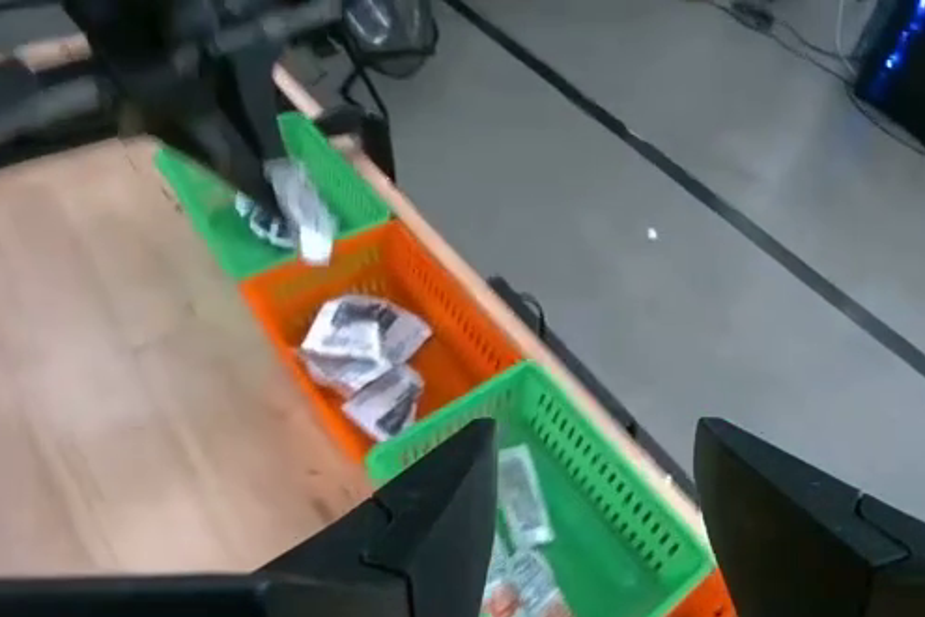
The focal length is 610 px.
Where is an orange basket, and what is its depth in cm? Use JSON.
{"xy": [384, 268], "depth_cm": 43.6}
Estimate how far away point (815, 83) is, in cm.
249.4
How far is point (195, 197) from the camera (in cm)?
45.0
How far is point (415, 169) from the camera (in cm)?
186.2
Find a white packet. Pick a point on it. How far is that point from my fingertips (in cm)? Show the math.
Where the fingertips would meet: pixel (606, 440), depth ≈ 10.9 cm
White packet: pixel (522, 498), depth ≈ 35.7 cm
Forward = object depth - fingertip depth = 35.7 - 10.9 = 24.8 cm
Right of the fingertips ≈ -2.6 cm
Down from the fingertips ≈ 7.7 cm
Total distance = sqrt(forward^2 + right^2 + down^2) = sqrt(24.8^2 + (-2.6)^2 + 7.7^2) = 26.1 cm
